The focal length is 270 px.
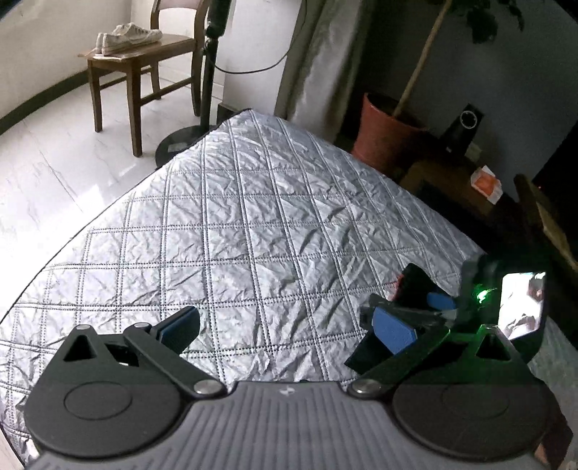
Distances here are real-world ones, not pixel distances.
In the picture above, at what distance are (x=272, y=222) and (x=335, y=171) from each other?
6.03 inches

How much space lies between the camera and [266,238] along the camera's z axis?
312 millimetres

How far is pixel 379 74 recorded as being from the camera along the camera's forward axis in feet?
2.99

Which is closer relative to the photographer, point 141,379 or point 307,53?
point 141,379

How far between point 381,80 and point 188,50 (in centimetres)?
78.3

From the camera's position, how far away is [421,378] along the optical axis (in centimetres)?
6.0

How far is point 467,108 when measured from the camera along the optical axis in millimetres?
695

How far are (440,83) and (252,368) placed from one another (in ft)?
3.79

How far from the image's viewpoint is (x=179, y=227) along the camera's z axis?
0.966ft

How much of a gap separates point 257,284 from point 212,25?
27.89 inches

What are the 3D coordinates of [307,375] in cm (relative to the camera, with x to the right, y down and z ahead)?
(2.0, 12.2, 23.3)

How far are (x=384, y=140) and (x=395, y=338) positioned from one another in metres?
0.79

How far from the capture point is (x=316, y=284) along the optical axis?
0.954 ft

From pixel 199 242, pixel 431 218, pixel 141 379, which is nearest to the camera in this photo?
pixel 141 379

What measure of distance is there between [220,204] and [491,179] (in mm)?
927

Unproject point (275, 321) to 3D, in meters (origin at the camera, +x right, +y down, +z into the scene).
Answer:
(-0.011, 0.074, 0.257)

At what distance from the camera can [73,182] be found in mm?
746

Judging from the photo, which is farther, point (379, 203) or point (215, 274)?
point (379, 203)

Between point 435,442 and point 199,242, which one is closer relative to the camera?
point 435,442

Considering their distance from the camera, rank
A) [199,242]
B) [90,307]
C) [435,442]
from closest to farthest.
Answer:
1. [435,442]
2. [90,307]
3. [199,242]

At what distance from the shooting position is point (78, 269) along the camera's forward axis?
0.762 ft

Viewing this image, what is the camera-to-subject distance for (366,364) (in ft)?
0.77

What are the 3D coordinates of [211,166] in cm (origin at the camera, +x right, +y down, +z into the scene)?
(-10.7, -11.2, 36.2)
